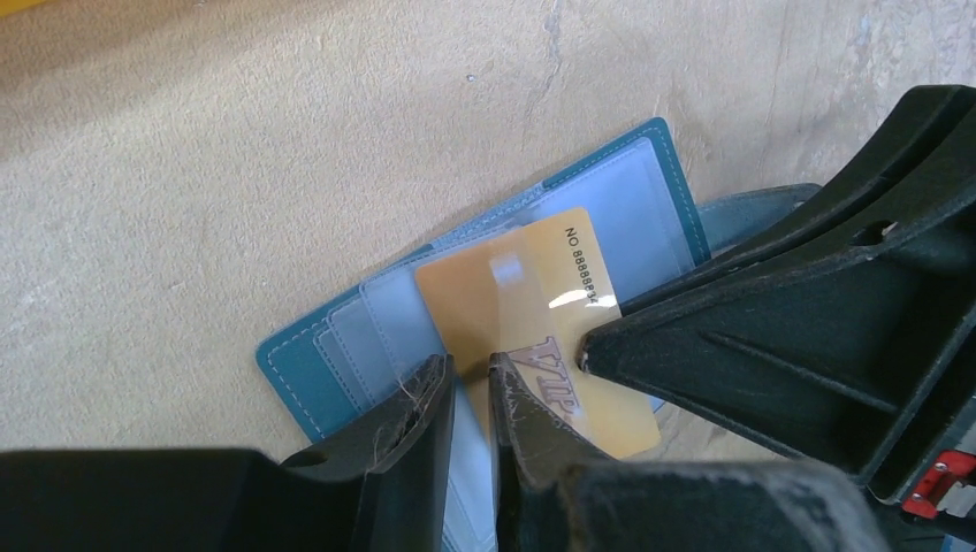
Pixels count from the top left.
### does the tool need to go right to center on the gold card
yes

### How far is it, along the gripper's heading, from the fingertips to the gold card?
about 18 mm

